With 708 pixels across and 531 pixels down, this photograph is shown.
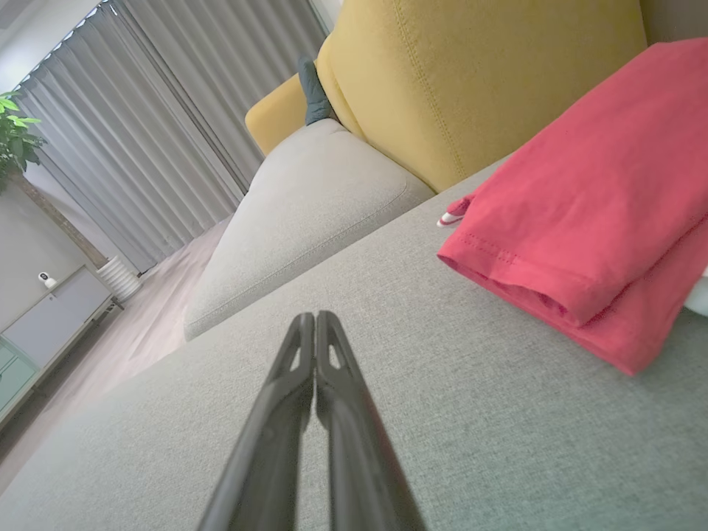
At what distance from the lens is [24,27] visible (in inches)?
113.54

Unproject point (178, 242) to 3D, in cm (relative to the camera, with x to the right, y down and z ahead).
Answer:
(-192.2, -26.1, 384.2)

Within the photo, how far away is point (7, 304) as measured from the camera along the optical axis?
2318 mm

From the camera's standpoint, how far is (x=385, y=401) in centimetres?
21.4

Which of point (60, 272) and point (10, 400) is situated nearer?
point (10, 400)

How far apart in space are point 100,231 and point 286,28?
2710mm

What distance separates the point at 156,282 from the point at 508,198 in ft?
10.89

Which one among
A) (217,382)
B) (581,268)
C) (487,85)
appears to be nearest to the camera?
(581,268)

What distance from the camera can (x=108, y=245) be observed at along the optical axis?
3.61 meters

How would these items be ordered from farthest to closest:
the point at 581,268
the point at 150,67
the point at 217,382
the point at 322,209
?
the point at 150,67 > the point at 322,209 > the point at 217,382 > the point at 581,268

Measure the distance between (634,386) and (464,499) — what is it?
8.8 cm

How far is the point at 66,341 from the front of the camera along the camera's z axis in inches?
88.25

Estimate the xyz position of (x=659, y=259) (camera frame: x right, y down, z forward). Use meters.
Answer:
(0.132, -0.002, 0.169)

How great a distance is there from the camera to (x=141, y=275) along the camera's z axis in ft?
12.71

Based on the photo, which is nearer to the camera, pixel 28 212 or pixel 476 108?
pixel 476 108

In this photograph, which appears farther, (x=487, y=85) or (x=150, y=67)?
(x=150, y=67)

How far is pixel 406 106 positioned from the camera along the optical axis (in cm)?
58.2

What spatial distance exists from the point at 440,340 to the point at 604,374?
3.32 inches

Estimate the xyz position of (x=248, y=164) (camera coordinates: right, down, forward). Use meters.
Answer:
(-1.054, -1.015, 3.636)

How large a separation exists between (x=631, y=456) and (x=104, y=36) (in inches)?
167.14

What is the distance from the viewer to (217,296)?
26.77 inches

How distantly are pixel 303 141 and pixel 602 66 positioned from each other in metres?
1.48

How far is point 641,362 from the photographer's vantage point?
0.513ft
